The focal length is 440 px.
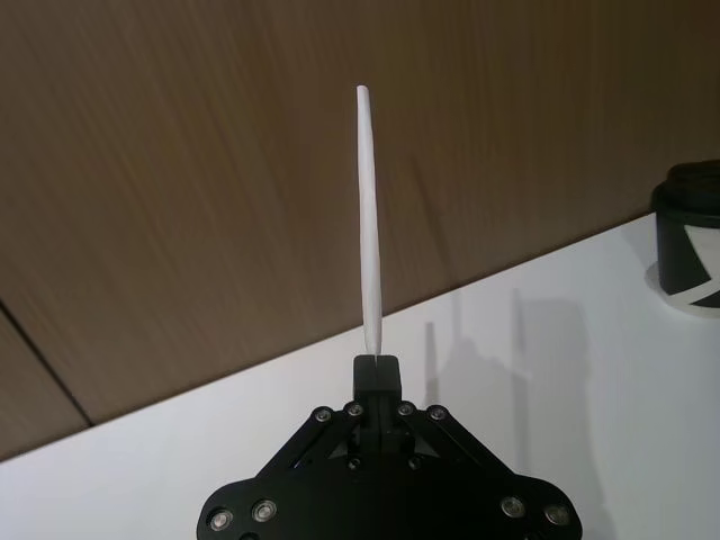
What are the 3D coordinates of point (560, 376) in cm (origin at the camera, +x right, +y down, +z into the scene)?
(15.6, 8.0, 34.0)

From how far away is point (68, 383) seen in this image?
395 millimetres

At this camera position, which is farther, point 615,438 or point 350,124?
point 350,124

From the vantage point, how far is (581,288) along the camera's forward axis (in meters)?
0.425

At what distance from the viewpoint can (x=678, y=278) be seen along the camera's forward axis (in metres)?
0.349

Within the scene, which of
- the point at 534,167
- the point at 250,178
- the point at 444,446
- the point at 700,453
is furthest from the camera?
the point at 534,167

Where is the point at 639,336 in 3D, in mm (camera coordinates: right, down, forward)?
(226, 52, 353)

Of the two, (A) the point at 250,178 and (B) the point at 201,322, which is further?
(B) the point at 201,322

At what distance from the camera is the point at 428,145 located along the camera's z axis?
402 mm

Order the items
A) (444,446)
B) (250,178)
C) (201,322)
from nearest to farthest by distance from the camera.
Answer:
(444,446) → (250,178) → (201,322)

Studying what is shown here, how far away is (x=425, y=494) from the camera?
0.364 feet

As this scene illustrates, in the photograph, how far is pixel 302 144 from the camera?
369 millimetres

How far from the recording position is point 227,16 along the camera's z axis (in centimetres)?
31.6

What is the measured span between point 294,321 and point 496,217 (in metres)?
0.232

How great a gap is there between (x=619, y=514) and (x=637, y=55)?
1.350 feet

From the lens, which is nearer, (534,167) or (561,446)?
(561,446)

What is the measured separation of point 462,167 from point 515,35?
120mm

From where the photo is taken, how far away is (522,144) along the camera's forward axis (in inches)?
16.96

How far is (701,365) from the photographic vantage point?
0.316 metres

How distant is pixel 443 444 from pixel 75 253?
1.110 ft

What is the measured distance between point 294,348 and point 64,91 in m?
0.286

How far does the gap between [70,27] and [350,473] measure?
337 millimetres

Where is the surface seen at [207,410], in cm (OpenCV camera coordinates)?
(-13.8, 12.6, 40.3)
